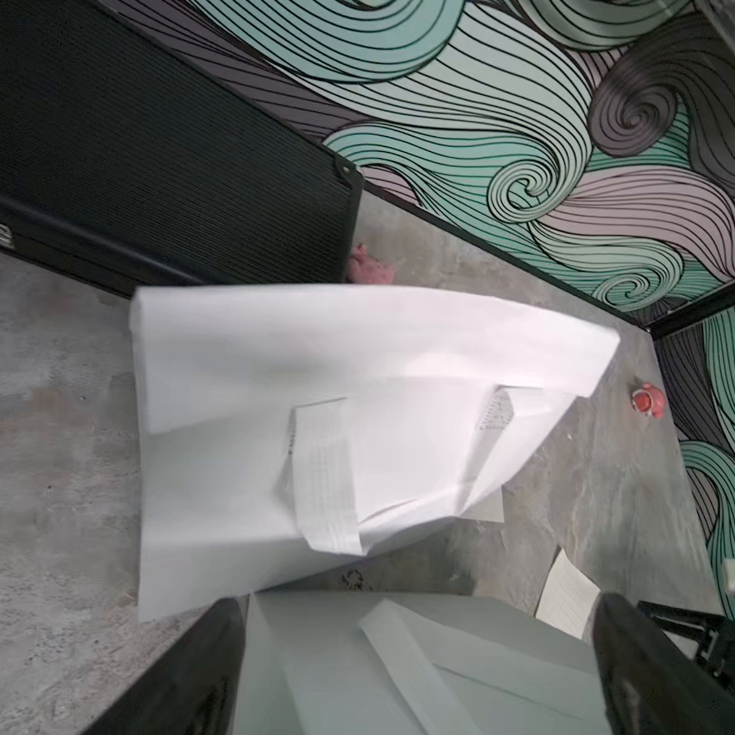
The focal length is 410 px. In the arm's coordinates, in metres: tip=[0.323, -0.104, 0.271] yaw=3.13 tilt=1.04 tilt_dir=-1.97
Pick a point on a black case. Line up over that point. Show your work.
Black case: pixel (40, 136)
Where the gripper would land: (218, 596)
Offset right in the image: about -0.174 m
Offset up in the image: about 0.262 m
Image right, in the arm's axes = (cos(yaw), sin(yaw)) = (cos(3.13), sin(3.13)) = (-1.000, 0.012)
Image up, in the arm's axes = (-sin(yaw), cos(yaw)) = (-0.012, -1.000)
Move = offset right * image right + offset up * image up = -0.174 * (-1.000, 0.012) + 0.262 * (-0.012, -1.000) = (0.171, -0.264) m
Goal = tip + move = (0.323, -0.104) + (0.171, -0.264) = (0.494, -0.368) m
Length of the move = sqrt(0.171^2 + (-0.264)^2) = 0.315 m
Lined up before moving (within 0.02 m)? 0.315 >= 0.02, so no
